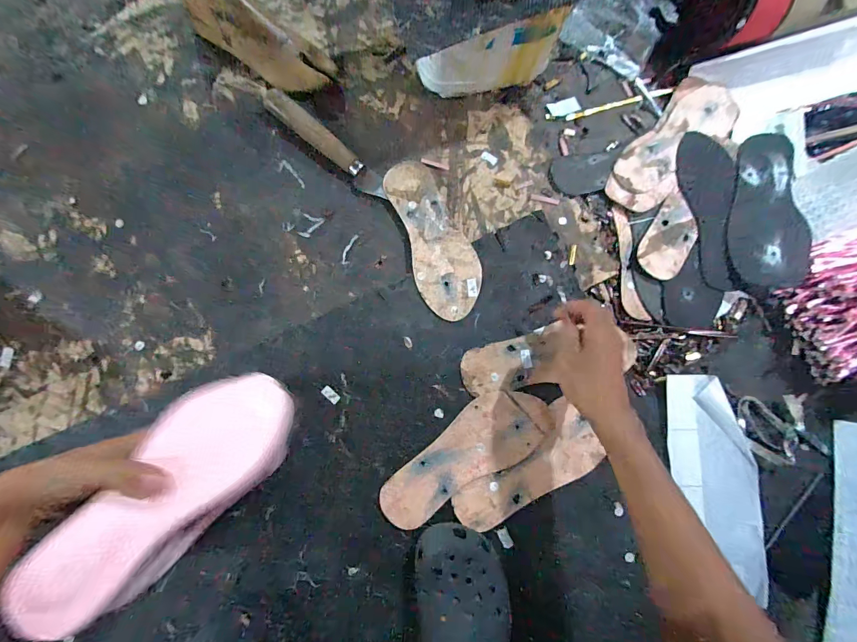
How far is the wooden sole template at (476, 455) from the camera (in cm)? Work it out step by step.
Edge pixels: (380, 508), (544, 402)
Real size: about 25.0 cm
Size in pixels = sqrt((544 - 380)^2 + (508 - 402)^2) = 195 px
Focal length: about 370 px
Distance from the camera = focal length * real size / size in pixels = 370 * 25.0 / 195 = 47.4 cm
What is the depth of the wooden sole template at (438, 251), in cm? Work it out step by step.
Edge pixels: (406, 160), (462, 320)
Real size: about 23.2 cm
Size in pixels = sqrt((462 - 406)^2 + (320 - 160)^2) = 170 px
Distance from the camera = focal length * real size / size in pixels = 370 * 23.2 / 170 = 50.5 cm
